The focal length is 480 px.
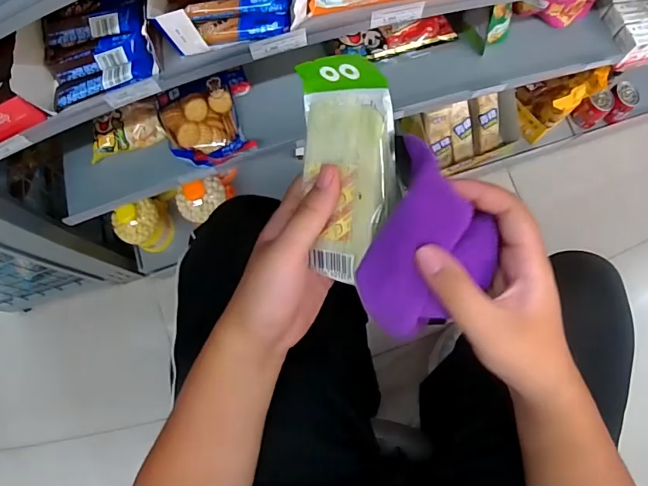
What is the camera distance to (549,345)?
27.3 cm

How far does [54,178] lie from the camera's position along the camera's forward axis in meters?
0.706

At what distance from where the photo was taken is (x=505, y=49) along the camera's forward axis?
2.078 feet

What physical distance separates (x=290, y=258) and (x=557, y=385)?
193mm

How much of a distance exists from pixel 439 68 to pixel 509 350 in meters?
0.469

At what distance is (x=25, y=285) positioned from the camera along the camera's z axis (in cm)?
82.7

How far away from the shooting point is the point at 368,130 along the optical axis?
0.972 ft

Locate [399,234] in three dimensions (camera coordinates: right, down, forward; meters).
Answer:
(0.044, -0.005, 0.277)

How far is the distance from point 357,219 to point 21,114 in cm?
33.0

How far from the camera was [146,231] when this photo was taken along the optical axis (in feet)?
2.511

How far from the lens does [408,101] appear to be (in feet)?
2.012

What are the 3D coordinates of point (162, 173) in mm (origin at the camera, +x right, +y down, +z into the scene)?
(-224, -89, 622)

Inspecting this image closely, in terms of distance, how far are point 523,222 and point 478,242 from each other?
31mm

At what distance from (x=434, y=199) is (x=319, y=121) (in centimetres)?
9.9

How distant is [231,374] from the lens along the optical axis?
318 mm

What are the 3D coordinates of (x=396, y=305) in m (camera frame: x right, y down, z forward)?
(0.043, 0.038, 0.285)

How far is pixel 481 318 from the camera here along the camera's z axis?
0.266 m
